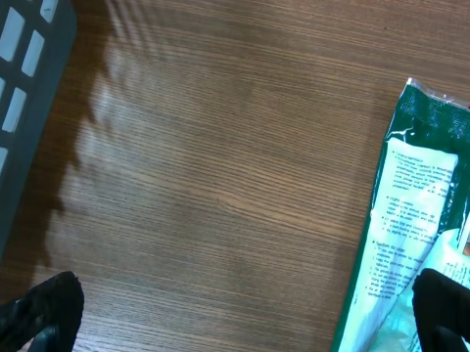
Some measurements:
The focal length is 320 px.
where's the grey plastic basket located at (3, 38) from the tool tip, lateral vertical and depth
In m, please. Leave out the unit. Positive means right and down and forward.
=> -0.127, -0.065, 0.108
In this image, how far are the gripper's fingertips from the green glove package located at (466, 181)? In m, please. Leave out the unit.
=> 0.215
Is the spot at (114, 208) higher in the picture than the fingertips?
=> yes
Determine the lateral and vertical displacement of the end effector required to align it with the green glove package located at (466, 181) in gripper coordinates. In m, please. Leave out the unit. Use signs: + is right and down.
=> 0.162, 0.033
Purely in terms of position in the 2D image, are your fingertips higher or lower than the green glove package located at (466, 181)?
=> lower
